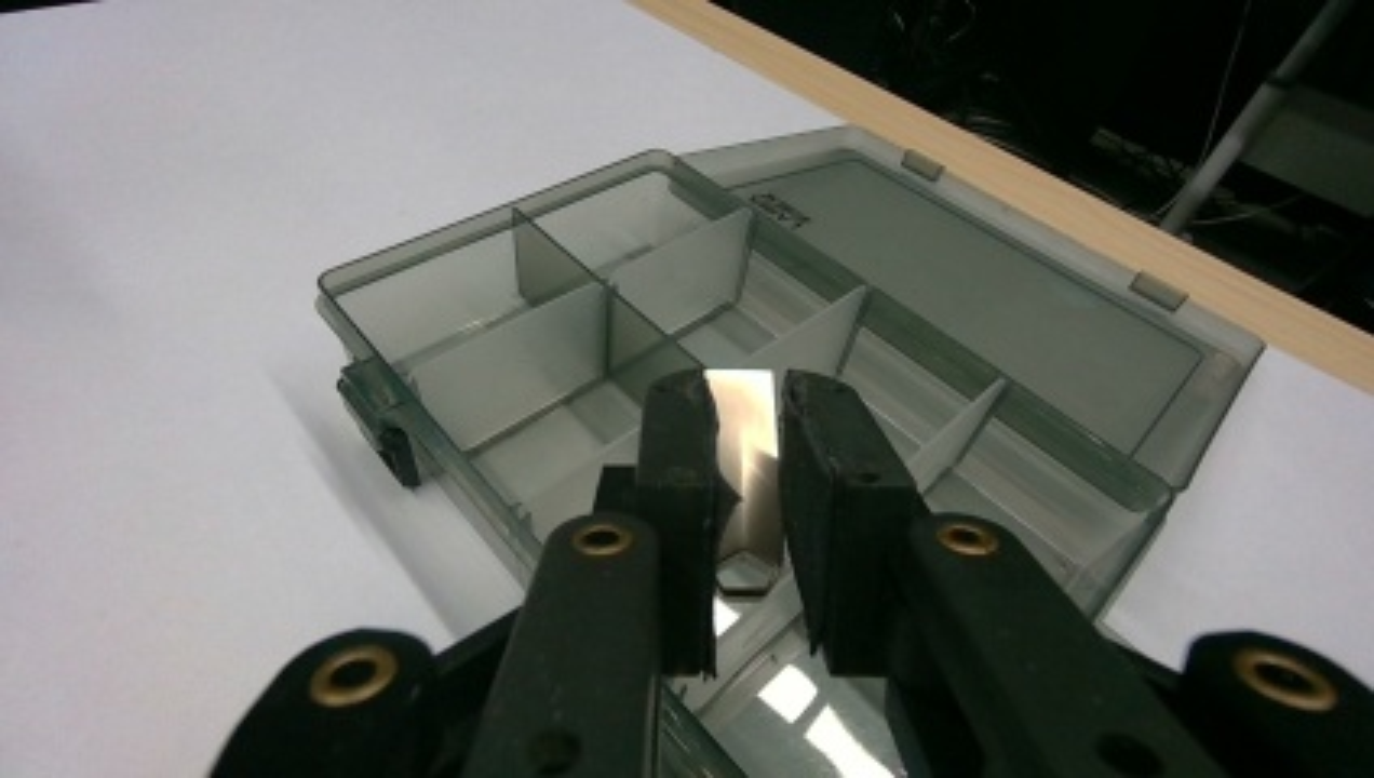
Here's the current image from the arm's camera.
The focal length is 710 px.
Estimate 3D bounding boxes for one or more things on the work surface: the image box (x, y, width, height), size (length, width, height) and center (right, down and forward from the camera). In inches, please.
- gray plastic compartment box: [321, 130, 940, 483]; [10.8, 7.8, 1.7]; [2.1, -0.7, 9.0] in

